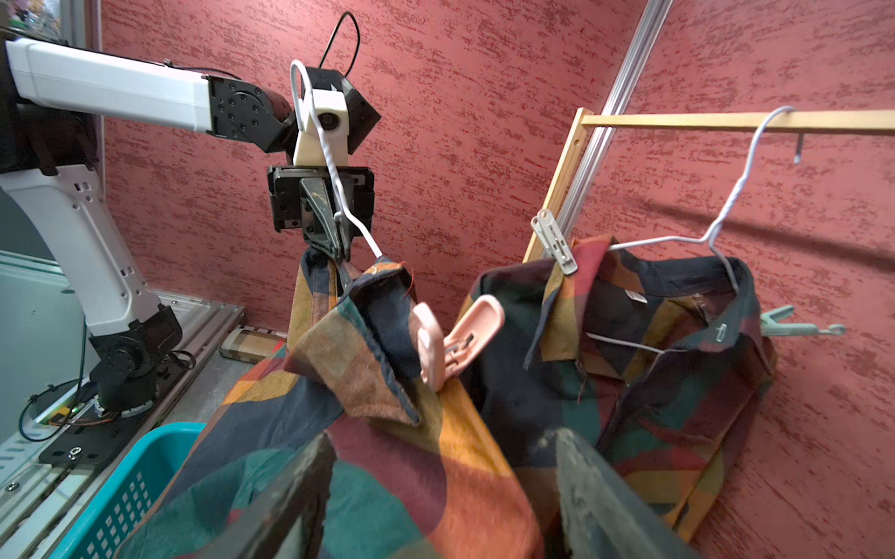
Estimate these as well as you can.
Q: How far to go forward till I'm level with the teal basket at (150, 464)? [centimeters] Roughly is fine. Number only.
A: 16
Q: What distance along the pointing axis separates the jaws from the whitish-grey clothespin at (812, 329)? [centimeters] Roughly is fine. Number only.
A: 20
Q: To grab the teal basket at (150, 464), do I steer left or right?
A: left
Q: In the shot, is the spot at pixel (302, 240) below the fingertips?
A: no
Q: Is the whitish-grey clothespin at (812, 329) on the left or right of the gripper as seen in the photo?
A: right
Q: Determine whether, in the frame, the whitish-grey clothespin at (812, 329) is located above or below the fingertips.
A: above
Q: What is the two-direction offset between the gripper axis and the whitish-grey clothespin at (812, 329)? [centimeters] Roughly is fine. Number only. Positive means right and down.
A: (38, 10)
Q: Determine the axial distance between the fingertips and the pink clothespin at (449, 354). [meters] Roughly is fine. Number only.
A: 0.04
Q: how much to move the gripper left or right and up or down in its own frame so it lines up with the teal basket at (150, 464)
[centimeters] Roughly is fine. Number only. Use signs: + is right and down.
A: (-33, 25)
